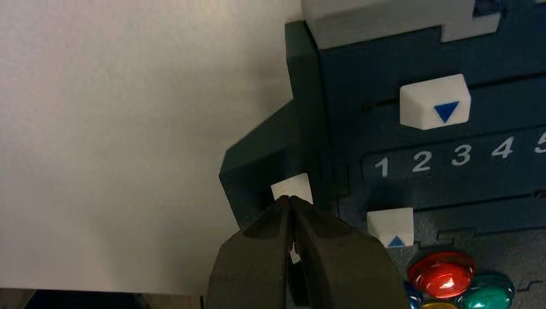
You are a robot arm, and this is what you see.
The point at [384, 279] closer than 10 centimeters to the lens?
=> yes
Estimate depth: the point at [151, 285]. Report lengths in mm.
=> 316 millimeters
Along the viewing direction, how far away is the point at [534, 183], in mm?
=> 110 millimeters
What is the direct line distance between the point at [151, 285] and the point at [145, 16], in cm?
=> 28.3 centimeters
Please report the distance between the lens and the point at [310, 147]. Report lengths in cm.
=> 10.3 centimeters
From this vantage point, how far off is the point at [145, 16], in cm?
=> 16.4 centimeters
